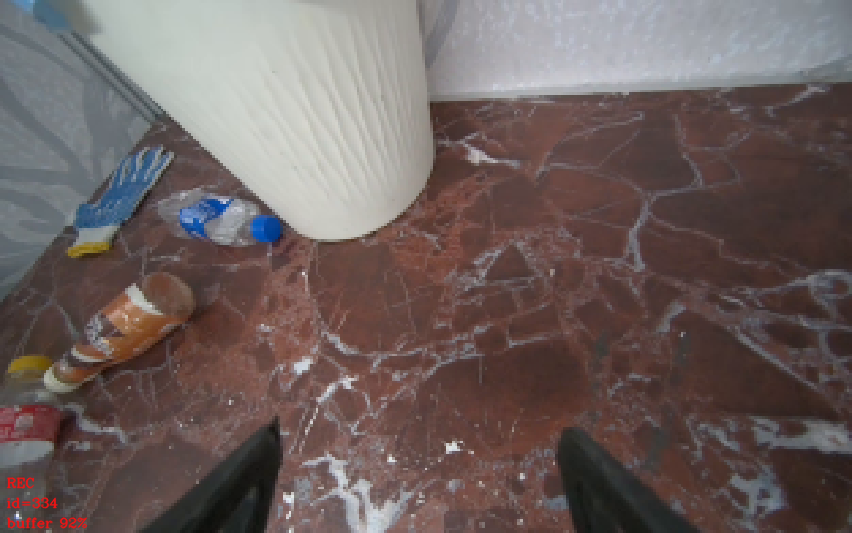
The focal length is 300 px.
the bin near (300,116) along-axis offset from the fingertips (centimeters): 17.8
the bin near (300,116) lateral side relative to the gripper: left
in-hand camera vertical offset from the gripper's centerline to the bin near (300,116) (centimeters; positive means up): 8.2
